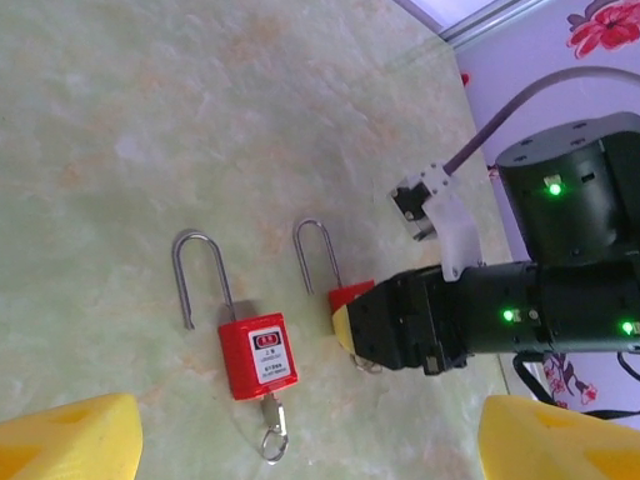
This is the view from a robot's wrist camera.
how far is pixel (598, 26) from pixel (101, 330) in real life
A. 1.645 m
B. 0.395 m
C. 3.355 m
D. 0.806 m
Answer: D.
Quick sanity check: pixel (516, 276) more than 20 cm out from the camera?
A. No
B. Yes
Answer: B.
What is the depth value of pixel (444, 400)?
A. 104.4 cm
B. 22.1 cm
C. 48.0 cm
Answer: C.
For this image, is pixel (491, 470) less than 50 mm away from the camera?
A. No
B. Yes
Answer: A.
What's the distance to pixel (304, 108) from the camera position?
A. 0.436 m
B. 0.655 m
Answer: A.
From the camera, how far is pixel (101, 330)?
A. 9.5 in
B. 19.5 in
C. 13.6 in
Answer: A.
